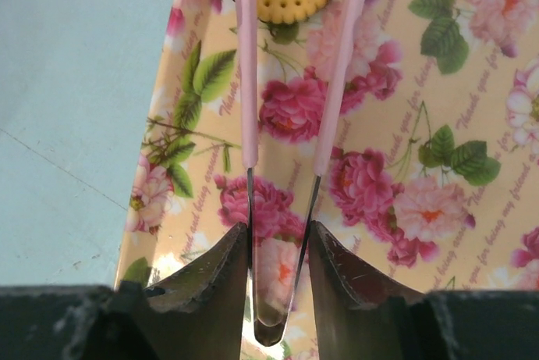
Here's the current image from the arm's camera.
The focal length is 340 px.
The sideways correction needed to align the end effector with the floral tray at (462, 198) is eight centimetres to the right.
